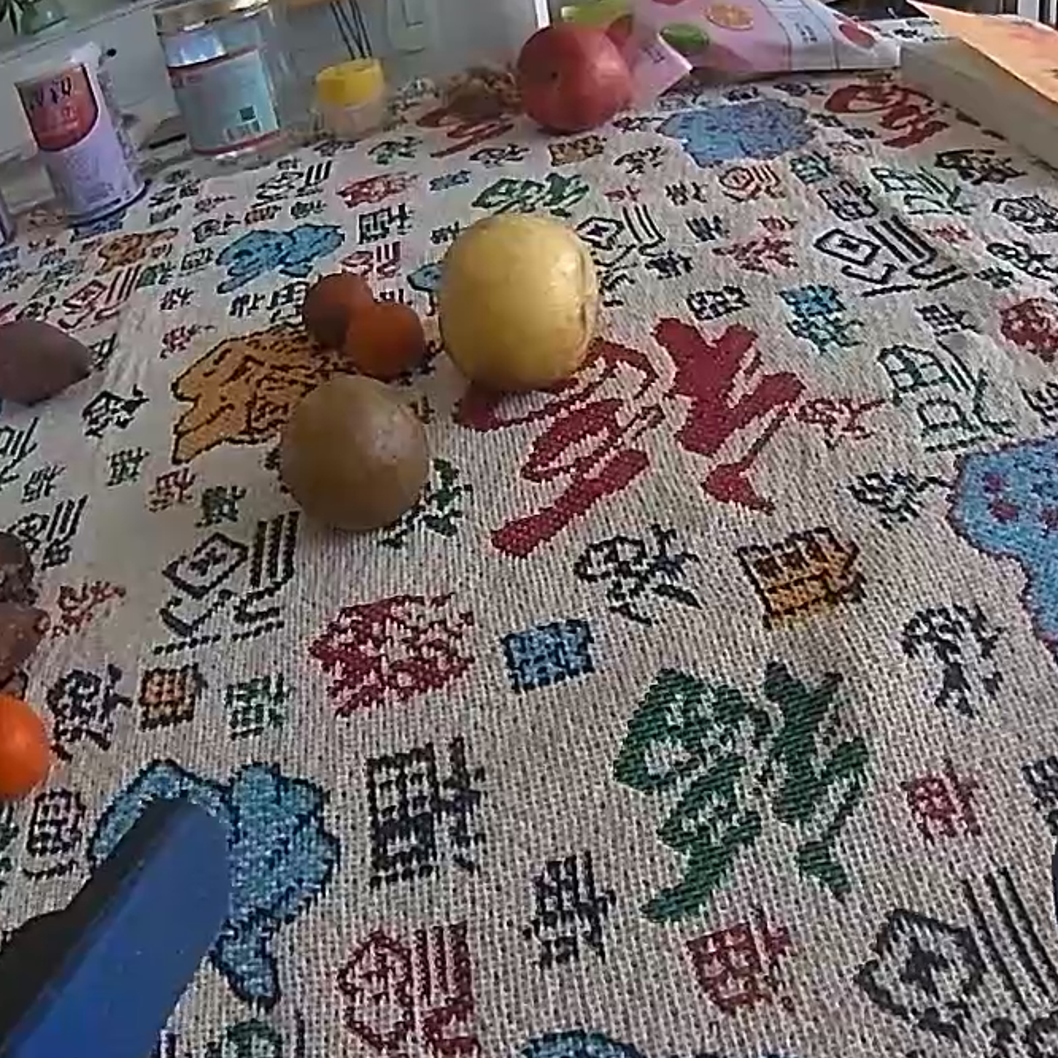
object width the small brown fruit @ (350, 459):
2 inches
